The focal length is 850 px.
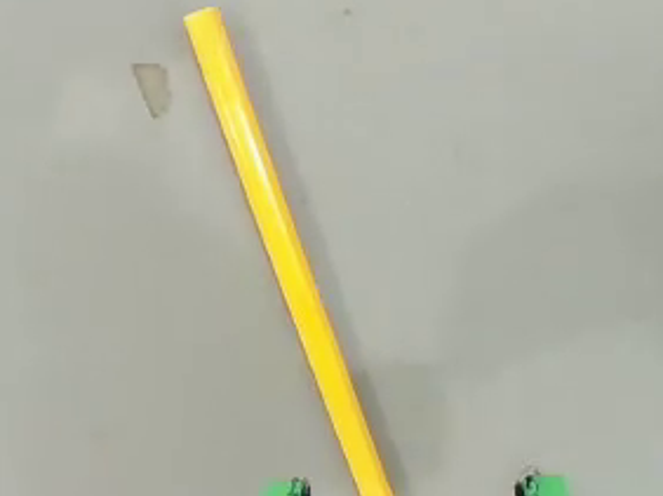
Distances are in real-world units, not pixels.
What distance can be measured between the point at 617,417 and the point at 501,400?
3.5 cm

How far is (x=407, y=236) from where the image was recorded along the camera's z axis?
202mm

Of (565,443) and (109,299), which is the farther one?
(565,443)

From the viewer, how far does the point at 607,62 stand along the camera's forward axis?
201 mm

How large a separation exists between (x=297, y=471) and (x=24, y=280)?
3.22 inches

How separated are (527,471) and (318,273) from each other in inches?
3.15

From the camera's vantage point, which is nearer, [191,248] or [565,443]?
[191,248]

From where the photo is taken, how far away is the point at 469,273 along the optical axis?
0.677 ft

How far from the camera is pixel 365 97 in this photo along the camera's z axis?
7.64 inches

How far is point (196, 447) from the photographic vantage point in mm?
204

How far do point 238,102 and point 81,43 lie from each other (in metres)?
0.038

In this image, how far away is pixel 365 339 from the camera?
20.6cm

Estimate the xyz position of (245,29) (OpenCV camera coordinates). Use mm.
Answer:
(-20, -49, 187)

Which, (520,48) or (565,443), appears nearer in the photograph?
(520,48)

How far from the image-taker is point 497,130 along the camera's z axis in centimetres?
20.0

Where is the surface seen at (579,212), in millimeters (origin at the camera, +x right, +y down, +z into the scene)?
(62, -9, 208)

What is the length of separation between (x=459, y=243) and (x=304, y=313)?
41 mm

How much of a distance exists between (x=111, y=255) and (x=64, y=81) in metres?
0.041

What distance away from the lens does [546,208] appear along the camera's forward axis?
20.6 cm

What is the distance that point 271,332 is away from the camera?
202 mm

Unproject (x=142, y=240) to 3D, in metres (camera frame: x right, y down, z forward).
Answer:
(-0.043, -0.002, 0.192)
